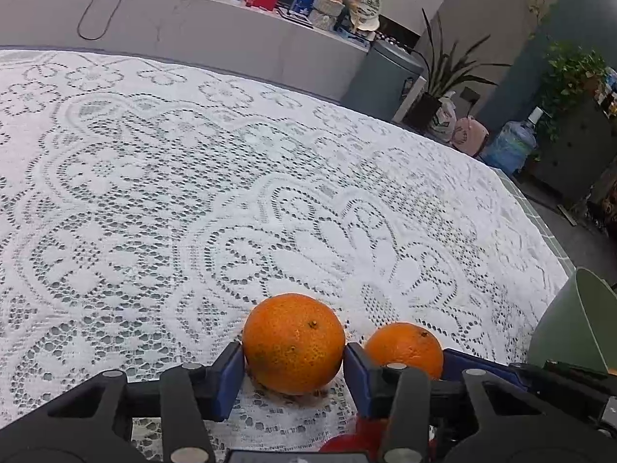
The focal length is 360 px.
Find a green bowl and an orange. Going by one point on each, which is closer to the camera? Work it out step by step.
Green bowl: pixel (586, 330), depth ≈ 18.8 cm
Orange: pixel (291, 336), depth ≈ 14.3 cm
Depths: 14.3 < 18.8
Closer: orange
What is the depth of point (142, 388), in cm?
9.4
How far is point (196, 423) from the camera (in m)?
0.074
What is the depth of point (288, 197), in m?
0.272
